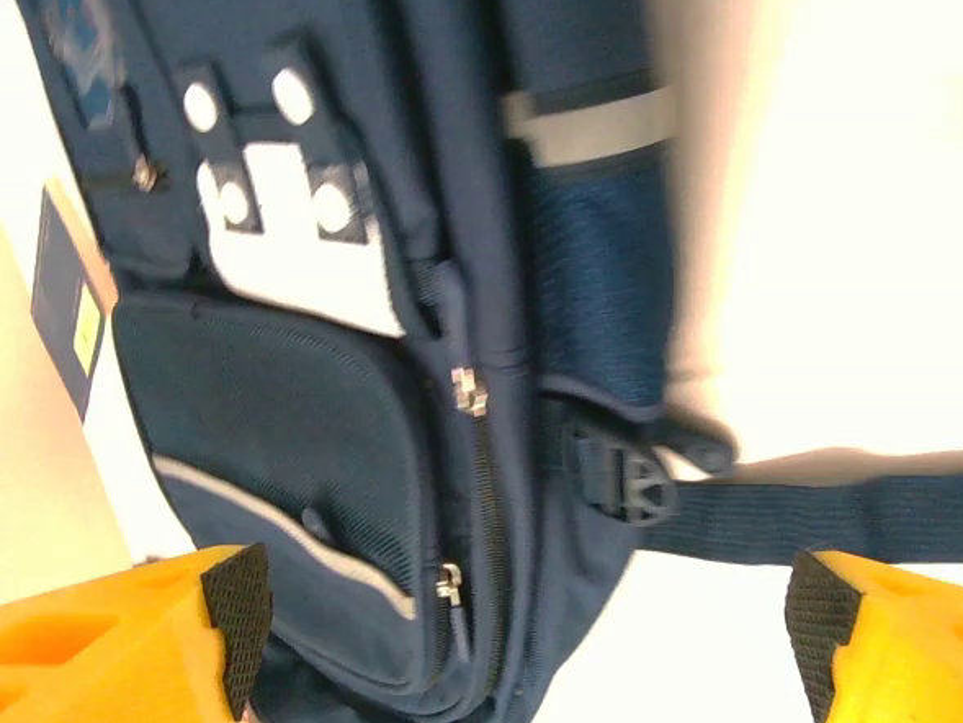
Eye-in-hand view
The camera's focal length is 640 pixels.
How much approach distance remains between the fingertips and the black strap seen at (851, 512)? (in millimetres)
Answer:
61 millimetres
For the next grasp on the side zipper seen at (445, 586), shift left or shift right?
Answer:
left
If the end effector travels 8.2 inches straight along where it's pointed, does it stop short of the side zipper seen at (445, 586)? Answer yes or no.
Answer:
no
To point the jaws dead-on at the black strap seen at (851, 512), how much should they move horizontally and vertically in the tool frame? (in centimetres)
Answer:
8.4 centimetres right, then 4.0 centimetres down
